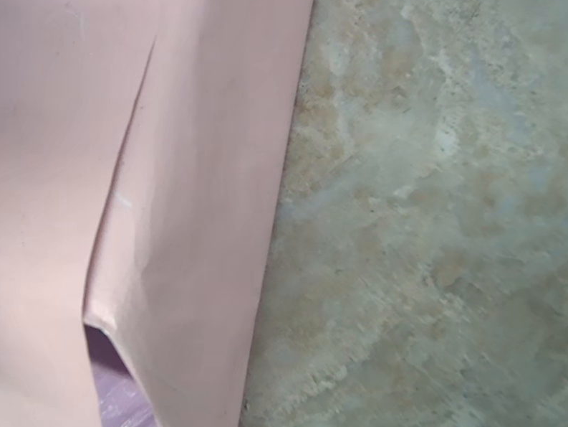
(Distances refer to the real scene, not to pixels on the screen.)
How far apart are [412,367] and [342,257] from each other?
3.9 centimetres

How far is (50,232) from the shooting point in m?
0.116

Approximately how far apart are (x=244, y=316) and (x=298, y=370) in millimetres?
26

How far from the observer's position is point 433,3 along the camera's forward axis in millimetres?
185

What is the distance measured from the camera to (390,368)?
0.161 metres

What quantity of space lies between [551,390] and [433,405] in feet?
0.103

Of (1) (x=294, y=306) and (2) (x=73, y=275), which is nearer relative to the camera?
(2) (x=73, y=275)

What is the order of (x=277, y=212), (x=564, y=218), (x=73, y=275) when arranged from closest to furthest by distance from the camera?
(x=73, y=275), (x=564, y=218), (x=277, y=212)

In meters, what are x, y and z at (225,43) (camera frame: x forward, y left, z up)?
(0.137, 0.018, 0.046)

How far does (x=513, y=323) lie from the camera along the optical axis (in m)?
0.154

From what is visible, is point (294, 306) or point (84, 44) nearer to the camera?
point (84, 44)

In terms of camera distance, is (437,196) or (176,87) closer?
(176,87)

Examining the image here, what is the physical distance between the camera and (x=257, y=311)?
0.563 feet

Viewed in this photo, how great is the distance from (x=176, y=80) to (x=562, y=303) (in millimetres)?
124

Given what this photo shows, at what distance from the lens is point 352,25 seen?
0.193m

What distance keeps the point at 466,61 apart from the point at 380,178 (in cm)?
4.7

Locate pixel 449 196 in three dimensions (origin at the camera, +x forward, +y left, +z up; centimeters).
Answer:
(16.8, -5.2, 0.5)

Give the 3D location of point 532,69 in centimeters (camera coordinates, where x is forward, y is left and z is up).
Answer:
(16.9, -7.8, 4.4)

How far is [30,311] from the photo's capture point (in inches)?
4.66

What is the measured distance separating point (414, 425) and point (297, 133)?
102 millimetres

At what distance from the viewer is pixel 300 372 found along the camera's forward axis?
16.9 centimetres

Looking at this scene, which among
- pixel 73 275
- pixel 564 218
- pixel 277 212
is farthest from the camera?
pixel 277 212

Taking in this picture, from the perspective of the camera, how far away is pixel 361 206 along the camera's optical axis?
176 millimetres
